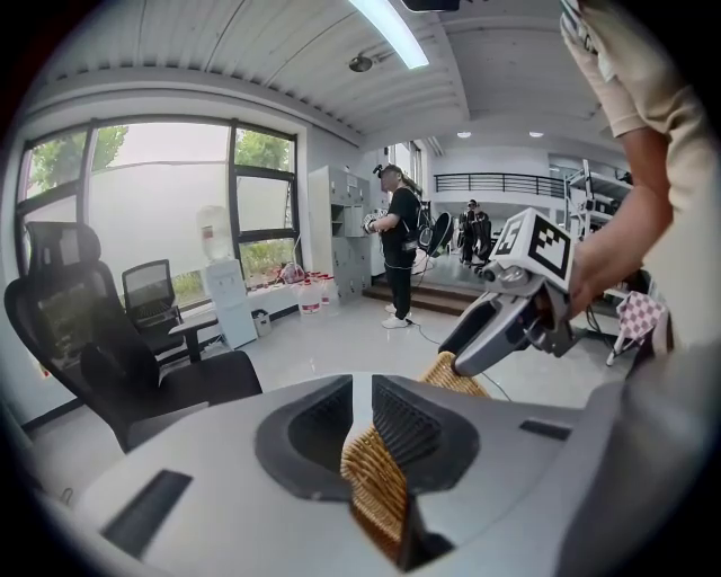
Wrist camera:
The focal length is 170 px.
the person at (x=399, y=254) depth (meters): 1.53
the person at (x=399, y=254) → the surface at (x=436, y=308) length (meters): 1.14
camera range to the surface at (x=436, y=308) (meters): 2.23
distance between the surface at (x=388, y=177) and the surface at (x=279, y=344) (meters): 1.93
the surface at (x=430, y=281) distance to camera (meters): 2.93
foreground pick, the surface at (x=279, y=344) vs the surface at (x=216, y=318): surface at (x=216, y=318)
